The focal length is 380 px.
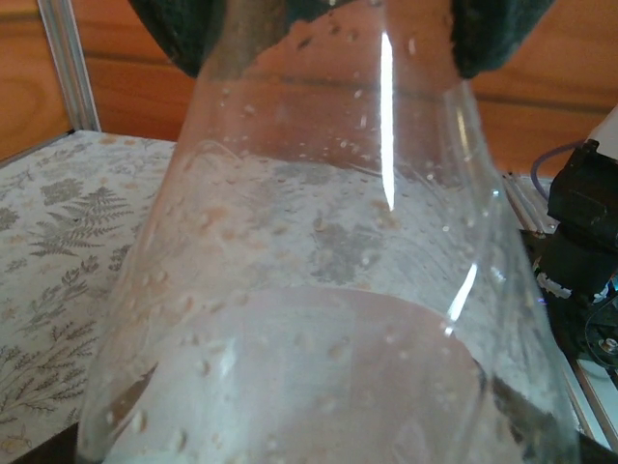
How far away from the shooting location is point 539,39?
0.553 m

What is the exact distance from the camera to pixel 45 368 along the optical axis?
28.5 cm

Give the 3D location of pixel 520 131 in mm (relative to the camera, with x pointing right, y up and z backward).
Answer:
(355, 167, -628)

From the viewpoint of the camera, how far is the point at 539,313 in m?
0.359

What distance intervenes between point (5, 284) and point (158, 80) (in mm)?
453

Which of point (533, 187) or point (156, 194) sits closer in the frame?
point (156, 194)

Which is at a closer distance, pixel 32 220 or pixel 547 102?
pixel 32 220

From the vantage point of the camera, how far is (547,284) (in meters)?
0.385

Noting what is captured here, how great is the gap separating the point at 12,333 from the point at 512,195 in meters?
0.649

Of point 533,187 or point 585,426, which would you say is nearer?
point 585,426

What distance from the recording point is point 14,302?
0.336 metres

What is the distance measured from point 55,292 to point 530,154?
28.11 inches

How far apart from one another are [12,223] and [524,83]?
737 millimetres

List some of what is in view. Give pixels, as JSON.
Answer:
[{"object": "clear bottle", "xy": [328, 319]}]

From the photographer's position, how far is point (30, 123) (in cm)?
63.9

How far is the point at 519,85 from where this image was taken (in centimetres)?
59.0

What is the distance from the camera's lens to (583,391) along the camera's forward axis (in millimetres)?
305

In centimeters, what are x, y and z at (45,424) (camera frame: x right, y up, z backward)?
(-17.7, -13.0, -25.0)
